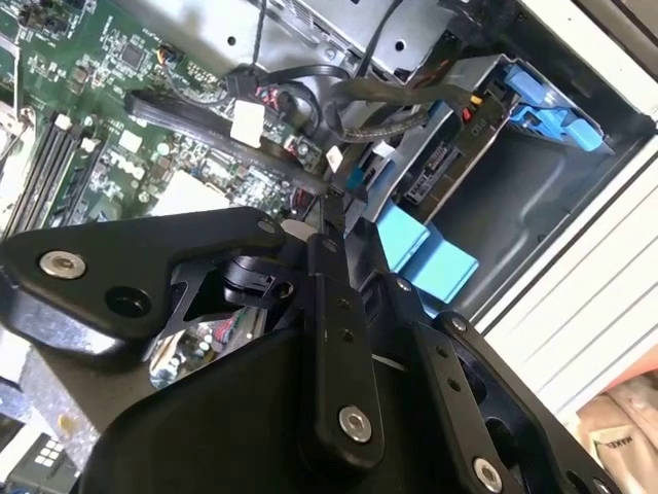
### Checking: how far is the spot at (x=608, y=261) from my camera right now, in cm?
36.1cm

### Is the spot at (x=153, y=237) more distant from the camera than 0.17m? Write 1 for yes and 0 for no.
0

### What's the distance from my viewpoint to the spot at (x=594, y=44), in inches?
5.6in

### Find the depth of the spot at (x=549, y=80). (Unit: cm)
16.2cm

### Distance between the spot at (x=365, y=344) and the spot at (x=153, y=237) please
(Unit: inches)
1.9in

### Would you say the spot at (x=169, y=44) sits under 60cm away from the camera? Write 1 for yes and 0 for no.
1

